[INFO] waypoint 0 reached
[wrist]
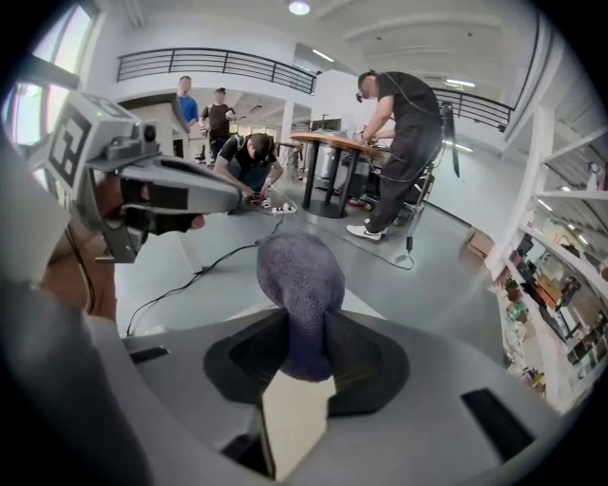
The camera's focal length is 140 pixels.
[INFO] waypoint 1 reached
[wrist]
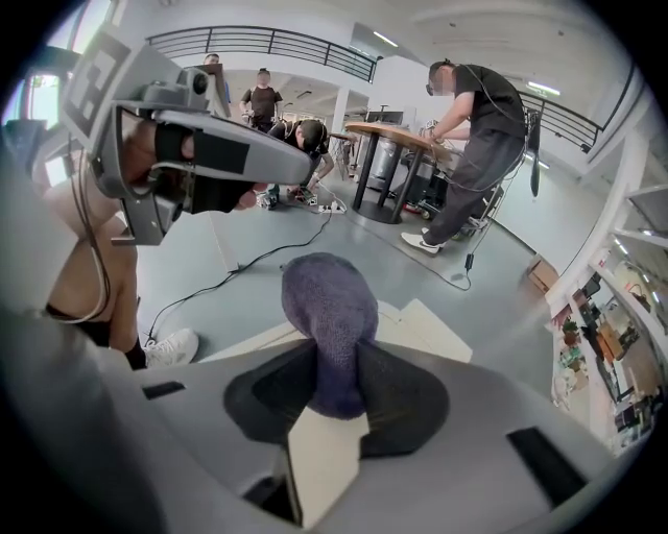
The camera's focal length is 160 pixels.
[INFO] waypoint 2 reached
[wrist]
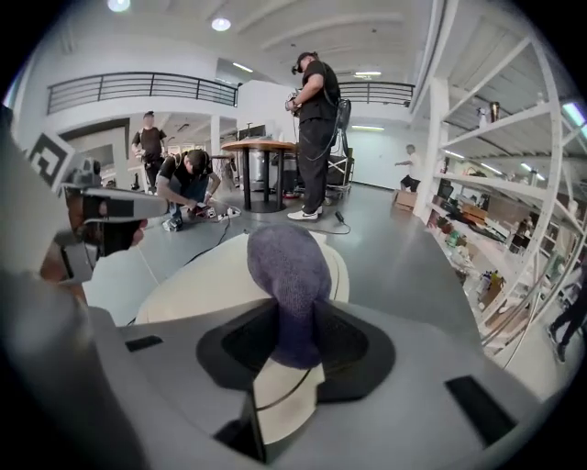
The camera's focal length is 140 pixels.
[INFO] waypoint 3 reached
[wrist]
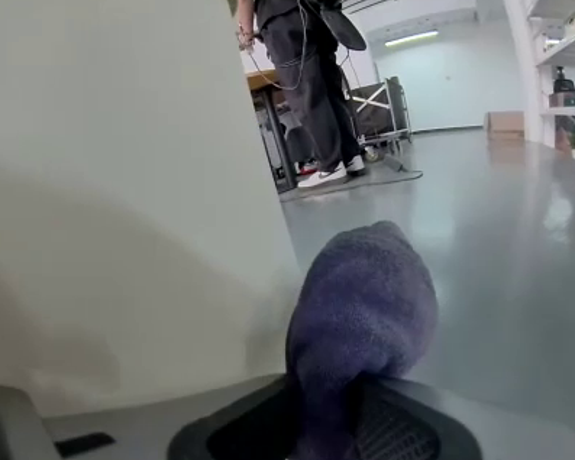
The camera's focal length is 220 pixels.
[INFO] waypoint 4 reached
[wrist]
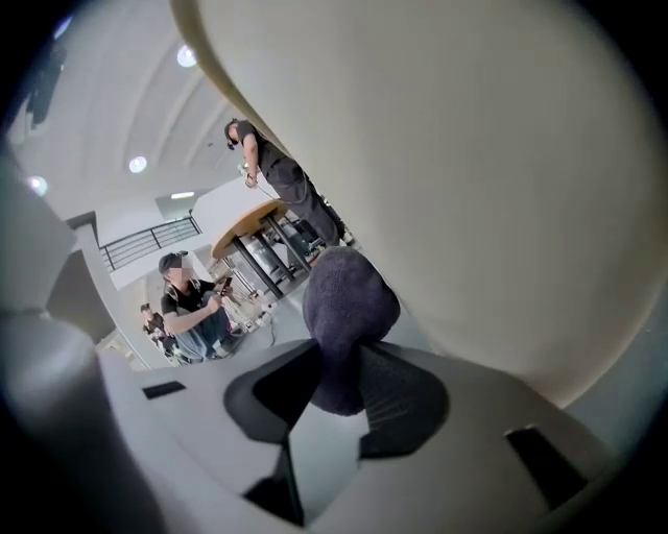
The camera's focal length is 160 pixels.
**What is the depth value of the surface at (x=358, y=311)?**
Approximately 10.1 centimetres.

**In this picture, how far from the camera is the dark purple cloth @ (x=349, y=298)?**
Approximately 10.3 centimetres.

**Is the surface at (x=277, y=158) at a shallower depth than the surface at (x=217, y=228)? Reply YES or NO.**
YES.

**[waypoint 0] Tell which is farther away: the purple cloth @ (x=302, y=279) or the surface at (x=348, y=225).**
The surface at (x=348, y=225).

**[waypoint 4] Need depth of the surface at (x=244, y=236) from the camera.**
Approximately 144.4 centimetres.

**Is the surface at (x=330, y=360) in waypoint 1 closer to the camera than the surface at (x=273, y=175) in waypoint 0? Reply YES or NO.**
YES.

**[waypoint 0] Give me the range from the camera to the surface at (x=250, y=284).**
Approximately 64.0 centimetres.

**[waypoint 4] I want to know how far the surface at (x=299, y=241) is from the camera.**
Approximately 211.6 centimetres.

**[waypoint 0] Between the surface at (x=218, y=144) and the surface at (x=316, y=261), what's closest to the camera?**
The surface at (x=316, y=261).

